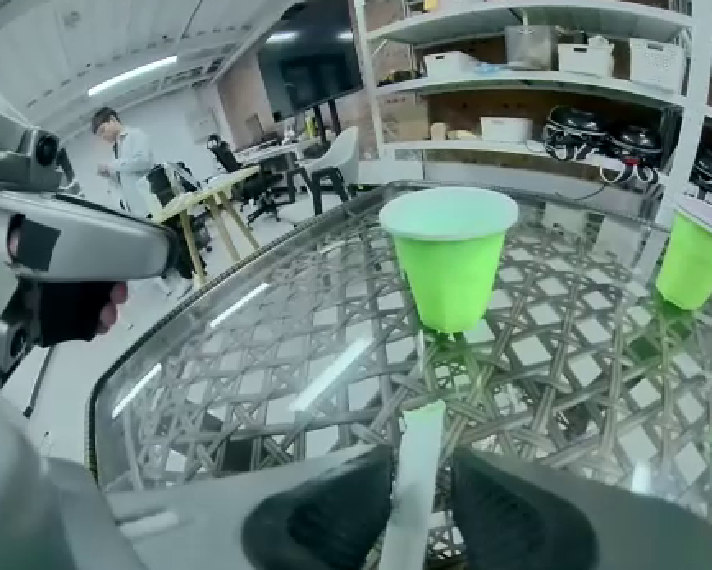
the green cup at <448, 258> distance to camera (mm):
109
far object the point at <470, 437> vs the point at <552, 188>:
point at <552, 188>
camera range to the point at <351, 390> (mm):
155
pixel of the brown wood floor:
Brown wood floor not visible.
